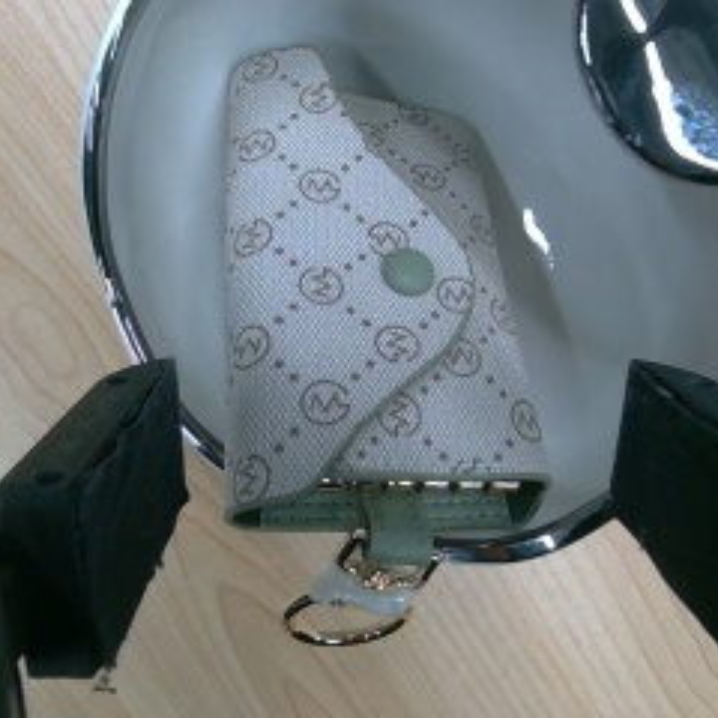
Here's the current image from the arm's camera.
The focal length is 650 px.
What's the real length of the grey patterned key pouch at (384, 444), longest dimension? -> About 117 mm.
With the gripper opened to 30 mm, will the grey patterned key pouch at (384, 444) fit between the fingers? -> Nope.
